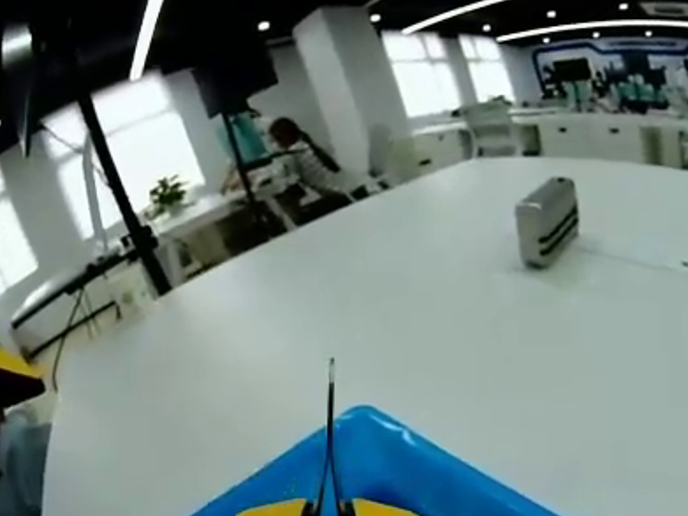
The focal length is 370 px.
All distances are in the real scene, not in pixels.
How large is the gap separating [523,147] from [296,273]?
98.25 inches

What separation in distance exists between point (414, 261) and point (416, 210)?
234 millimetres

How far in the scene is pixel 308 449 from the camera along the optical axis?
14.0 centimetres

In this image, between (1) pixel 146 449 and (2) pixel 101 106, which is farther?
(2) pixel 101 106

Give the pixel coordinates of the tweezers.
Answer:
(331, 416)

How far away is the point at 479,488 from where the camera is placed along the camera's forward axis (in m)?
0.10

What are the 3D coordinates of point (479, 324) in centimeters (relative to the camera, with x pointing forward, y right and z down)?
(27.8, 10.8, 5.0)

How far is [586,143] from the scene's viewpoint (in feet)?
6.25

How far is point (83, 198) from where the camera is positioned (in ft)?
10.63

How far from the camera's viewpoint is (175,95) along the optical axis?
143.88 inches

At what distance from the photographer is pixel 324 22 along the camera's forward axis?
10.875 ft

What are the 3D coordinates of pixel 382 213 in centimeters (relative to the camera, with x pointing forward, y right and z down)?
(68.3, 7.1, -8.2)

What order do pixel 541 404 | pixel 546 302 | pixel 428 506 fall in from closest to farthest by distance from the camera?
1. pixel 428 506
2. pixel 541 404
3. pixel 546 302

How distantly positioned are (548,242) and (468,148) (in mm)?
2713

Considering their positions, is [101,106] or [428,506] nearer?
[428,506]

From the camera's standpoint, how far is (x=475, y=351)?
24.9cm

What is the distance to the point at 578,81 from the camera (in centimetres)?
365.7

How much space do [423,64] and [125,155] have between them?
406.9 cm
